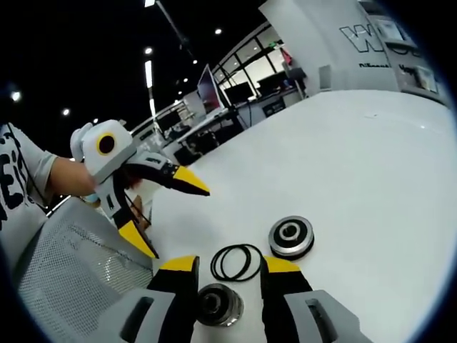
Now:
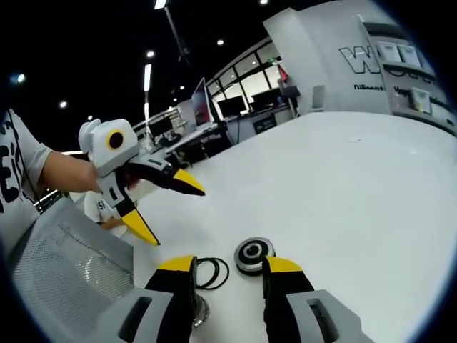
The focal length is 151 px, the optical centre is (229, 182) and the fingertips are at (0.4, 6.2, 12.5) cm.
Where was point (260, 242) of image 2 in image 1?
[298, 221]
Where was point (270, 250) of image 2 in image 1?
[309, 230]
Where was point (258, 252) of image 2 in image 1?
[296, 233]
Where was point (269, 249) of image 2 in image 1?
[308, 229]
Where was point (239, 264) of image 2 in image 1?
[275, 248]
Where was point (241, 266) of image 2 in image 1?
[278, 250]
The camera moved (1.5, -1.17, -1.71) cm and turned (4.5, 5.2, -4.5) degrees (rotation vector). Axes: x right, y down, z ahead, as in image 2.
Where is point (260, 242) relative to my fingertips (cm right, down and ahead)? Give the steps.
Match in image 1: (298, 221)
Lens distortion: too large to triangulate
Estimated depth ≈ 14.5 cm
Right of the camera ≈ 3.2 cm
Down from the camera ≈ 6.2 cm
From the fingertips = (right, down, depth) - fingertips = (3.2, 6.2, 14.5) - (0.4, 6.2, 12.5) = (2.8, 0.0, 2.0) cm
Is that point where the fingertips would close? no
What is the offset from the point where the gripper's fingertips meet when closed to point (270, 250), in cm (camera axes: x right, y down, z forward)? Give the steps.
Match in image 1: (309, 230)
Lens distortion: too large to triangulate
Estimated depth ≈ 13.3 cm
Right of the camera ≈ 4.0 cm
Down from the camera ≈ 6.6 cm
From the fingertips = (right, down, depth) - fingertips = (4.0, 6.6, 13.3) - (0.4, 6.2, 12.5) = (3.6, 0.4, 0.8) cm
Is that point where the fingertips would close? maybe
